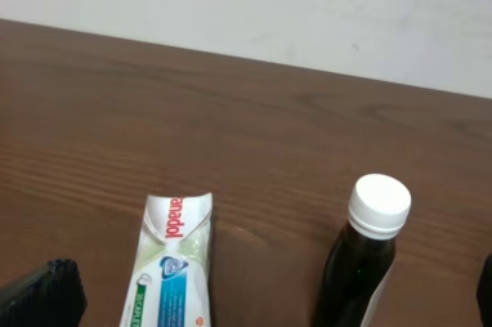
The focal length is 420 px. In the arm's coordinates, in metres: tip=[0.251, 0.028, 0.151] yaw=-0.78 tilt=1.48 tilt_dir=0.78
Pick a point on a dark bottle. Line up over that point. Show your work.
Dark bottle: pixel (361, 258)
Where the gripper would land: below the image
Gap right in the image: about 0.059 m
Gap up in the image: about 0.089 m
Image right, in the arm's axes = (cos(yaw), sin(yaw)) = (cos(-0.78), sin(-0.78)) = (0.711, -0.703)
Image up, in the arm's axes = (-sin(yaw), cos(yaw)) = (0.703, 0.711)
Move = gap right * image right + gap up * image up = 0.059 * (0.711, -0.703) + 0.089 * (0.703, 0.711) = (0.105, 0.022) m
Target = tip + move = (0.251, 0.028) + (0.105, 0.022) = (0.356, 0.050) m
Distance to move = sqrt(0.105^2 + 0.022^2) = 0.107 m
Lined up already (within 0.02 m)? 0.107 >= 0.02, so no
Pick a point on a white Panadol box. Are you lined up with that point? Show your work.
White Panadol box: pixel (166, 314)
Where the gripper would land: below the image
Gap right in the image: about -0.041 m
Gap up in the image: about 0.081 m
Image right, in the arm's axes = (cos(yaw), sin(yaw)) = (cos(-0.78), sin(-0.78)) = (0.711, -0.703)
Image up, in the arm's axes = (-sin(yaw), cos(yaw)) = (0.703, 0.711)
Move = gap right * image right + gap up * image up = -0.041 * (0.711, -0.703) + 0.081 * (0.703, 0.711) = (0.028, 0.086) m
Target = tip + move = (0.251, 0.028) + (0.028, 0.086) = (0.279, 0.114) m
Distance to move = sqrt(0.028^2 + 0.086^2) = 0.090 m
Lined up (within 0.02 m)? 0.090 >= 0.02, so no
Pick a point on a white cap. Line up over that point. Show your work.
White cap: pixel (380, 197)
Where the gripper would land: below the image
Gap right in the image: about 0.063 m
Gap up in the image: about 0.100 m
Image right, in the arm's axes = (cos(yaw), sin(yaw)) = (cos(-0.78), sin(-0.78)) = (0.711, -0.703)
Image up, in the arm's axes = (-sin(yaw), cos(yaw)) = (0.703, 0.711)
Move = gap right * image right + gap up * image up = 0.063 * (0.711, -0.703) + 0.100 * (0.703, 0.711) = (0.115, 0.027) m
Target = tip + move = (0.251, 0.028) + (0.115, 0.027) = (0.366, 0.055) m
Distance to move = sqrt(0.115^2 + 0.027^2) = 0.118 m
Lined up already (within 0.02 m)? 0.118 >= 0.02, so no
